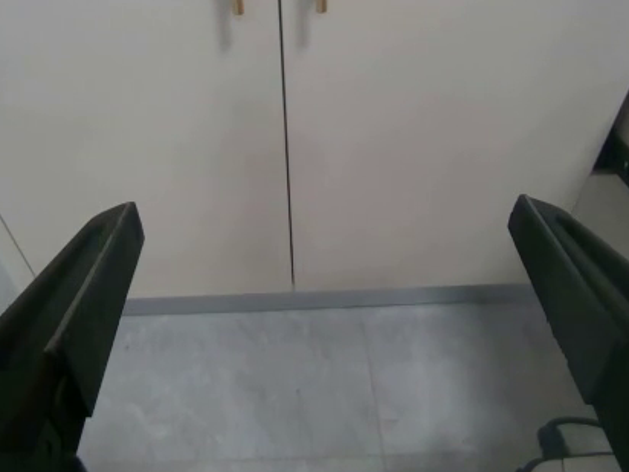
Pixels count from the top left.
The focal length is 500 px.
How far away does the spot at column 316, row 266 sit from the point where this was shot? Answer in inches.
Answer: 31.9 in
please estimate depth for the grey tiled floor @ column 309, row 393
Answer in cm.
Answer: 83.7 cm
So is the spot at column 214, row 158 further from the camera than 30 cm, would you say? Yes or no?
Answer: yes
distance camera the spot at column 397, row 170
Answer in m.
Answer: 0.682 m
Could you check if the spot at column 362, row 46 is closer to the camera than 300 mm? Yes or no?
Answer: no
